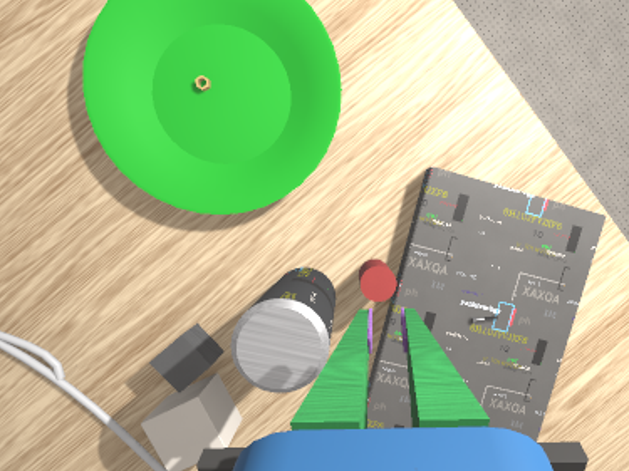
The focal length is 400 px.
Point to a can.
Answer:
(285, 332)

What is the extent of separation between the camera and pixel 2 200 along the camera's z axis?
1.210 feet

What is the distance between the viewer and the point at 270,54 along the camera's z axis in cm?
33.8

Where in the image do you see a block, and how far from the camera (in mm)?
(187, 357), 328 mm

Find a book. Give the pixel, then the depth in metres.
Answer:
(487, 275), 0.310 metres

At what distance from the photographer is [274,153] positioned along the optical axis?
340mm

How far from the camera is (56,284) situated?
1.211 ft

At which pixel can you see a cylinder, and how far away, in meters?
(376, 280), 0.298 meters

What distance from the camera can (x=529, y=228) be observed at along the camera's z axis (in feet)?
1.00

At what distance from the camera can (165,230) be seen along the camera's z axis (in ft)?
1.18

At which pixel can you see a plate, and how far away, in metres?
(245, 67), 0.341 metres

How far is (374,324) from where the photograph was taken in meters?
0.35

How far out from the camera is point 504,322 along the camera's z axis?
0.31 metres

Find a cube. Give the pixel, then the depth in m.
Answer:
(192, 423), 0.316 m
